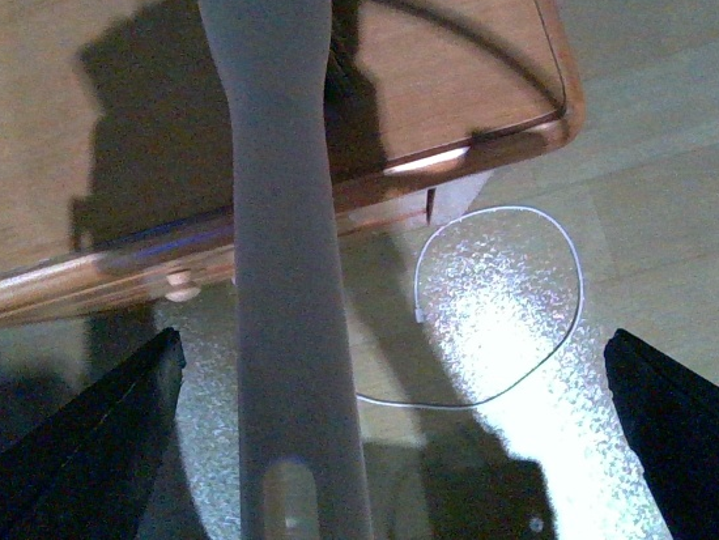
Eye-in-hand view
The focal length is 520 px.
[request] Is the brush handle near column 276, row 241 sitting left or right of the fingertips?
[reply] Left!
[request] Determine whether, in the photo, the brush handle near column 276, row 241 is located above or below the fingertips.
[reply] The brush handle near column 276, row 241 appears above the fingertips in the photo.
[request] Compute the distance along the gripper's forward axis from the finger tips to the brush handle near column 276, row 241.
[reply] 17 mm from the fingertips.
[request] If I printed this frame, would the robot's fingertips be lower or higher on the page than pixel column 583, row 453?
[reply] The robot's fingertips are higher in the frame.
